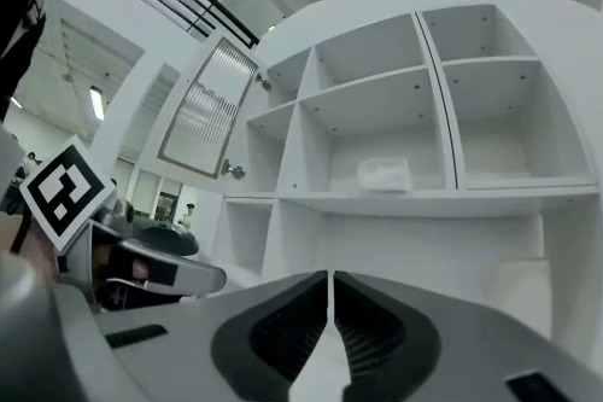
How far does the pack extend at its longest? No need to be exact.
At its longest, the pack measures roughly 10 centimeters.
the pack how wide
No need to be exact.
From the image, the width of the pack is estimated at 7 centimeters.
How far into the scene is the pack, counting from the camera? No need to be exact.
The distance from the camera to the pack is 33 centimeters.
